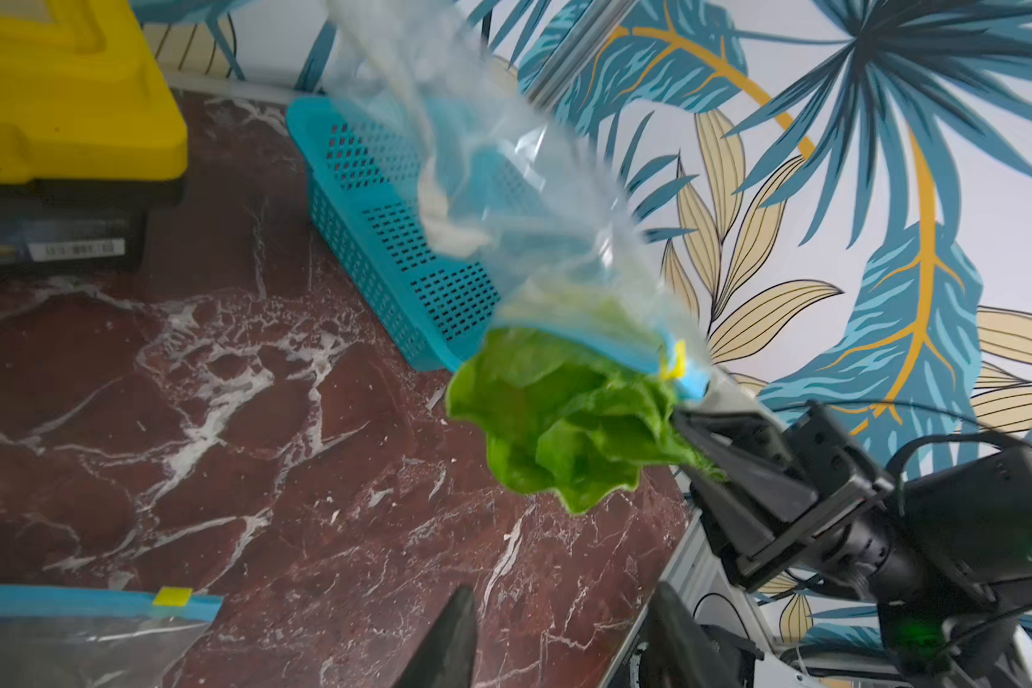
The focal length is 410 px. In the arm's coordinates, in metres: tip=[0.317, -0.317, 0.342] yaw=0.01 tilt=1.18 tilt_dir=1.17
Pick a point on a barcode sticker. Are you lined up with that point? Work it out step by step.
Barcode sticker: pixel (80, 248)
Where the gripper would land, going straight down: (248, 617)
Offset right in the picture ≈ -0.166 m
Offset up in the picture ≈ 0.194 m
Picture right, in the arm's axes = (cos(yaw), sin(yaw)) = (cos(0.01), sin(0.01)) = (1.000, 0.010)
Picture up, in the arm's axes = (-sin(yaw), cos(yaw)) = (-0.010, 1.000)
Move = offset right × picture right + offset up × picture up = -0.166 × (1.000, 0.010) + 0.194 × (-0.010, 1.000) = (-0.168, 0.192) m
New position = tip + move = (0.317, -0.317) + (-0.168, 0.192) = (0.149, -0.125) m
Distance to move = √((-0.168)² + 0.192²) = 0.255 m
Lined up (within 0.02 m)? 0.255 ≥ 0.02, so no
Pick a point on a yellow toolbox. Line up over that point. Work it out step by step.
Yellow toolbox: pixel (80, 123)
Where the gripper would land, going straight down: (248, 617)
Offset right in the picture ≈ -0.161 m
Offset up in the picture ≈ 0.188 m
Picture right, in the arm's axes = (cos(yaw), sin(yaw)) = (cos(0.01), sin(0.01)) = (1.000, 0.010)
Picture up, in the arm's axes = (-sin(yaw), cos(yaw)) = (-0.010, 1.000)
Move = offset right × picture right + offset up × picture up = -0.161 × (1.000, 0.010) + 0.188 × (-0.010, 1.000) = (-0.163, 0.186) m
New position = tip + move = (0.317, -0.317) + (-0.163, 0.186) = (0.154, -0.131) m
Distance to move = √((-0.163)² + 0.186²) = 0.247 m
Already lined up (within 0.02 m)? 0.247 ≥ 0.02, so no
